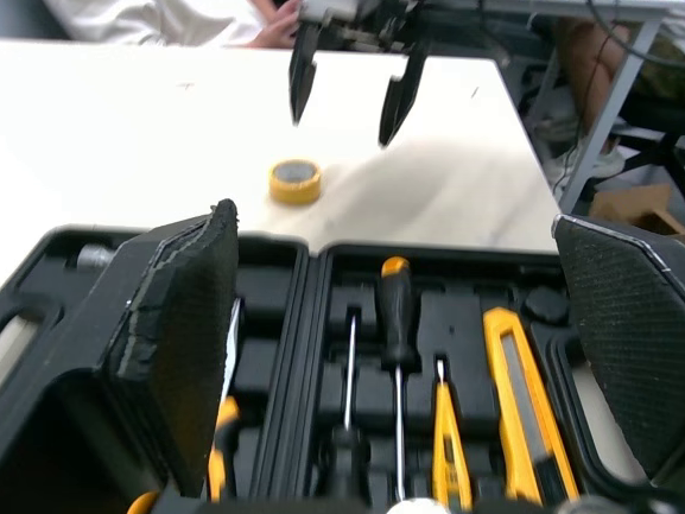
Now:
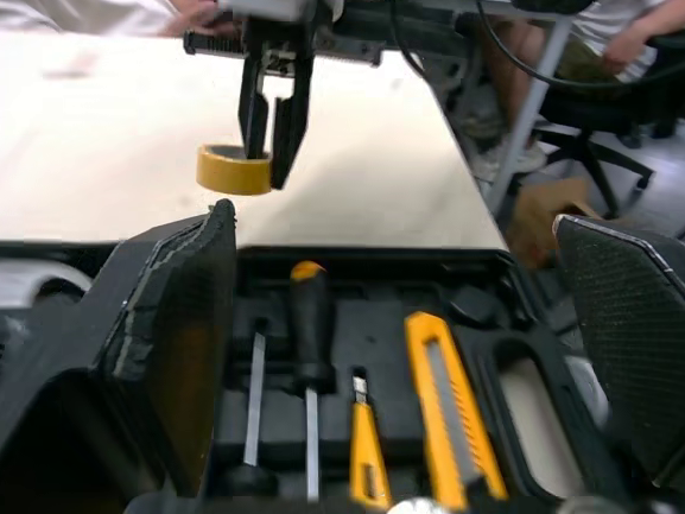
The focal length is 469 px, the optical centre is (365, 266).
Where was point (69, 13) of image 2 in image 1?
[174, 28]
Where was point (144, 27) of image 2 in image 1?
[236, 39]
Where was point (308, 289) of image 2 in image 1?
[395, 282]
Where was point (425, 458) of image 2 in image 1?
[500, 436]
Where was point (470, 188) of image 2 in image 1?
[544, 192]
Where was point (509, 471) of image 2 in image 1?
[577, 454]
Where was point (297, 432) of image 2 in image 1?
[387, 405]
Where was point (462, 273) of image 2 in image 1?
[537, 274]
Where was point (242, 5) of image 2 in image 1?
moved
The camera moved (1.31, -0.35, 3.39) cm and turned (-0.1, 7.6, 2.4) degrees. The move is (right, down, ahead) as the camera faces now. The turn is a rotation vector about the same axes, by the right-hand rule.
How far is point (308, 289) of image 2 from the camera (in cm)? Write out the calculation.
In image 1: (395, 282)
Lens distortion: small
Corrected for the turn = (395, 282) rotated by (0.1, -7.6, -2.4) degrees = (333, 281)
Parallax in x = 333 - 308 = 25 px
Pixels from centre = 333 - 365 = -32 px
Depth = (focal length * move right - pixels from centre * move ahead) / parallax = (469 * 1.31 - (-32) * 3.39) / 25 = (614.39 - (-108.48)) / 25 = 722.87 / 25 = 28.9 cm
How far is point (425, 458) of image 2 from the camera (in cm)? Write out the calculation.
In image 1: (500, 436)
Lens distortion: small
Corrected for the turn = (500, 436) rotated by (0.1, -7.6, -2.4) degrees = (441, 426)
Parallax in y = 426 - 458 = -32 px
Pixels from centre = 426 - 266 = 160 px
Depth = (focal length * move down - pixels from centre * move ahead) / parallax = (469 * (-0.35) - 160 * 3.39) / (-32) = (-164.15 - 542.4) / (-32) = -706.55 / (-32) = 22.1 cm
